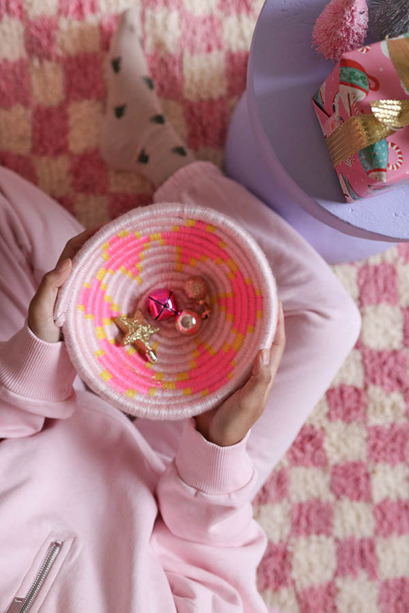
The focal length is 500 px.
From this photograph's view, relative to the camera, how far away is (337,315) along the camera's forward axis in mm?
748

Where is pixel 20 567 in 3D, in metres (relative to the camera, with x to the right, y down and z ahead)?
(-0.20, 0.29, 0.56)

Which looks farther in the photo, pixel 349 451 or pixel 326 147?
pixel 349 451

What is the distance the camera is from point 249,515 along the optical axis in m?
0.65

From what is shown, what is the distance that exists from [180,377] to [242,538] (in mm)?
235

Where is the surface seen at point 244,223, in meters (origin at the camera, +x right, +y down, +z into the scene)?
(0.06, -0.12, 0.75)

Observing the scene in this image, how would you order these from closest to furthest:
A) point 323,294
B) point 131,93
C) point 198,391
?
point 198,391, point 323,294, point 131,93

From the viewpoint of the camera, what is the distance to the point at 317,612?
2.86 ft

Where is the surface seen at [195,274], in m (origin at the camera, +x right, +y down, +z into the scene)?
(-0.01, -0.04, 0.63)

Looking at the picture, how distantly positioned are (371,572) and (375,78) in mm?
809

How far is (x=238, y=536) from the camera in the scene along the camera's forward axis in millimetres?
636

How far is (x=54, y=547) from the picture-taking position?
0.59 metres

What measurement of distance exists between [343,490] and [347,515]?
0.04 metres

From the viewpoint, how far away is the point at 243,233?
0.53 meters

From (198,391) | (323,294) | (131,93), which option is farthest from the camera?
(131,93)

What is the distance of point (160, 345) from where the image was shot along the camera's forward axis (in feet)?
2.07

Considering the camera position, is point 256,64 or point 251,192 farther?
point 251,192

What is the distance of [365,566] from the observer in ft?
2.92

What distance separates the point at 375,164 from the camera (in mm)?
503

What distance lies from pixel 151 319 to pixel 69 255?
0.12 metres

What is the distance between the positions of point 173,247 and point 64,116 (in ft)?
1.57

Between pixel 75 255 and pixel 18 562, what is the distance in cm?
35

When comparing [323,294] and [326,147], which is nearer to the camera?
[326,147]
